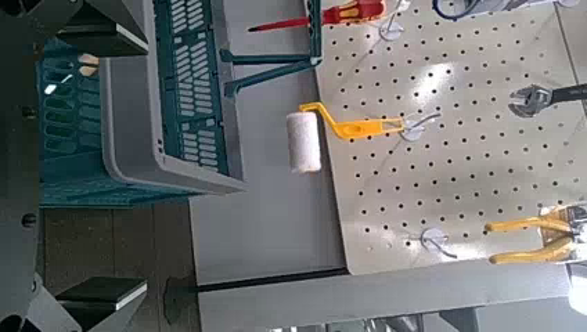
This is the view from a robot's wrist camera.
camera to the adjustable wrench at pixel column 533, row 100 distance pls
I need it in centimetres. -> I'd estimate 38.0 centimetres.
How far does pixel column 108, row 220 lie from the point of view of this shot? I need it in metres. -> Somewhere near 0.327 metres.
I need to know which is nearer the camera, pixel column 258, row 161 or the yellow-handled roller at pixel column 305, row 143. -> the yellow-handled roller at pixel column 305, row 143
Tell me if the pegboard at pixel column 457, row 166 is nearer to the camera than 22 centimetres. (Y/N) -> N
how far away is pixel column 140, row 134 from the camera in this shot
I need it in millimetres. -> Roughly 160 millimetres from the viewpoint.
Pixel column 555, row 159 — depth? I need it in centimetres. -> Approximately 45.3 centimetres.
